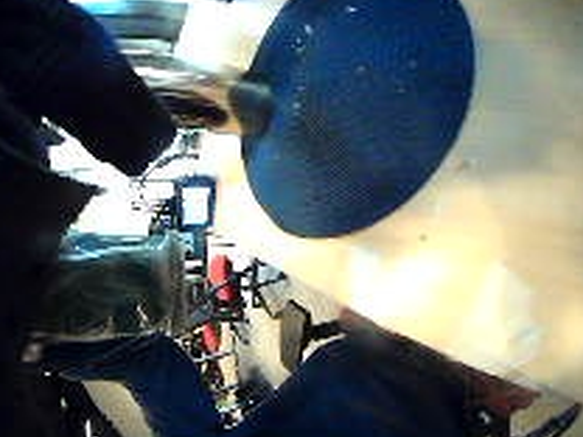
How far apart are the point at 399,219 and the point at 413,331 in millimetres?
100

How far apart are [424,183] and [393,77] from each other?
3.23 inches

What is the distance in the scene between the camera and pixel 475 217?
0.366 feet

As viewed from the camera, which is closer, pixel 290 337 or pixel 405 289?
pixel 405 289

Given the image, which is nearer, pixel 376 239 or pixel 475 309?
pixel 475 309

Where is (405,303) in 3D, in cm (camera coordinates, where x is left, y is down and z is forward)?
(-9.5, 7.2, 16.1)

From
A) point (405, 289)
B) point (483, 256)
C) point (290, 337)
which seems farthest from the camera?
point (290, 337)

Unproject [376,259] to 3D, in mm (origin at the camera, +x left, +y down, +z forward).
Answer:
(-74, 35, 178)

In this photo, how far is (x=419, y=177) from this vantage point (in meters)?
0.137

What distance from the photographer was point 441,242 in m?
0.132

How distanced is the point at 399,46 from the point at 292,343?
59.5 centimetres

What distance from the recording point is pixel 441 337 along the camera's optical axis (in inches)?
5.42

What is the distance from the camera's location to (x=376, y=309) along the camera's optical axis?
0.607 ft

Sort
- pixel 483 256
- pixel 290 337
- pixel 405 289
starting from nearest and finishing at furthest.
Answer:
1. pixel 483 256
2. pixel 405 289
3. pixel 290 337

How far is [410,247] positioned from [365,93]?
0.419ft

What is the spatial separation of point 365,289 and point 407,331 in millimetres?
55

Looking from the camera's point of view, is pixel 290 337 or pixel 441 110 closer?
pixel 441 110

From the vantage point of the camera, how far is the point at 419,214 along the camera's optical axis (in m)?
0.143

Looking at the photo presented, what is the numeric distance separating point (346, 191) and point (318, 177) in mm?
39

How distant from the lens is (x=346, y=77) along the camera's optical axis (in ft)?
0.551

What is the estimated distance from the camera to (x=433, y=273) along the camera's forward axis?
0.140 meters

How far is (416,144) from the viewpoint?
0.133 meters

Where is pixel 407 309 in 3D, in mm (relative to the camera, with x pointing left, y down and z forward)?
(-98, 76, 160)
